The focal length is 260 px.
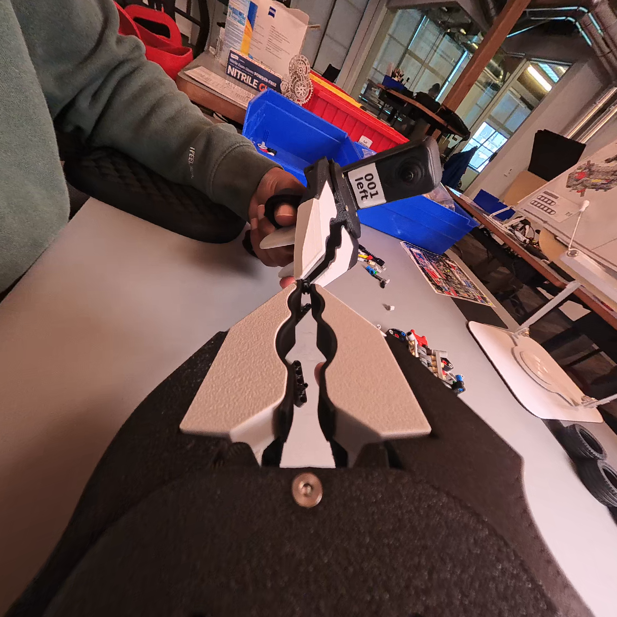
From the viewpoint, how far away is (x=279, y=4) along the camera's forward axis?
86.3cm

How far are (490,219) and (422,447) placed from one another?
7.298 ft

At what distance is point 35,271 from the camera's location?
0.623 ft

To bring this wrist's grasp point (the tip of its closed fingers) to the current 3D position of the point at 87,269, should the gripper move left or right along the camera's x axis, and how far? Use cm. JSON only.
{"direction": "left", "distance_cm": 17.8}

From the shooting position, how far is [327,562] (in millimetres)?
41

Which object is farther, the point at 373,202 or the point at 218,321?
the point at 373,202

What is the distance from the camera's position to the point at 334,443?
0.648 ft

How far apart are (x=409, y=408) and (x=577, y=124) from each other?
607.0 centimetres

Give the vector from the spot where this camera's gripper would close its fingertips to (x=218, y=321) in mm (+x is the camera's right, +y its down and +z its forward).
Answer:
(-80, 26, 77)

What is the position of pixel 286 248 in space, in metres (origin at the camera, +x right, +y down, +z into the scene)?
(-0.020, -0.056, 0.241)

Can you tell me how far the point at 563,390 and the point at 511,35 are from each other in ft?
21.115

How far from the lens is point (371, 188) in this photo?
25.5 cm

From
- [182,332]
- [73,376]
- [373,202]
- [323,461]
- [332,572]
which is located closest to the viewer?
[332,572]

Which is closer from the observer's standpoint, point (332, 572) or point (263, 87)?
point (332, 572)

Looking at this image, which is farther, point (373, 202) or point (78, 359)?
point (373, 202)

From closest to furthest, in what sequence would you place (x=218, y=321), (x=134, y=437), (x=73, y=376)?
(x=134, y=437)
(x=73, y=376)
(x=218, y=321)

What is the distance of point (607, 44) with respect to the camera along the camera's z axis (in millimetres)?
3033

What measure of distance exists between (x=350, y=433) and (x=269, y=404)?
2.3 cm

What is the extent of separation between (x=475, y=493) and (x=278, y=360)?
0.189 feet

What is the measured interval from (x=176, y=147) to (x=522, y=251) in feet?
6.142

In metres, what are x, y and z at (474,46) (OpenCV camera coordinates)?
(3.153, -4.972, 4.918)

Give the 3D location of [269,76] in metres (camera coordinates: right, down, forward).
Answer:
(-0.127, -0.752, 0.838)

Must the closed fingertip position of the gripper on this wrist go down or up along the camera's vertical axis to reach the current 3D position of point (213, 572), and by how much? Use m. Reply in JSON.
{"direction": "down", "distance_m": 0.055}

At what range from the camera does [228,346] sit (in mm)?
89

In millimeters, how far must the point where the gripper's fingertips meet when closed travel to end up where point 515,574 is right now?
130

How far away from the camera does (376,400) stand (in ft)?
0.233

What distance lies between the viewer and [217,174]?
29.4cm
